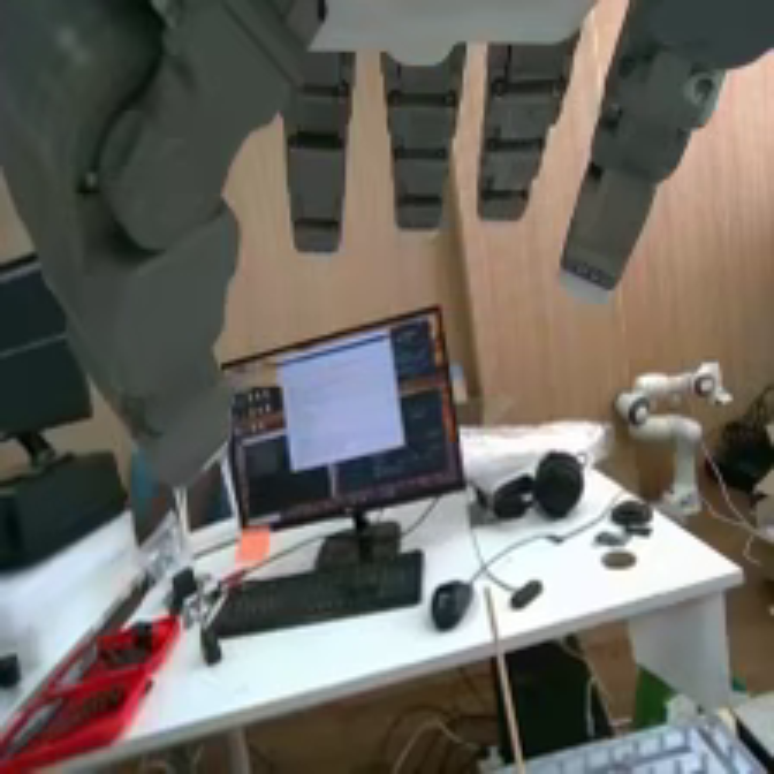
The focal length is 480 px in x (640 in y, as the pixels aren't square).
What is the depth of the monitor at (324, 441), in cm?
114.2
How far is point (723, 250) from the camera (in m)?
2.745
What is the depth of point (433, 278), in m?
2.838
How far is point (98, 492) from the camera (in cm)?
125.3
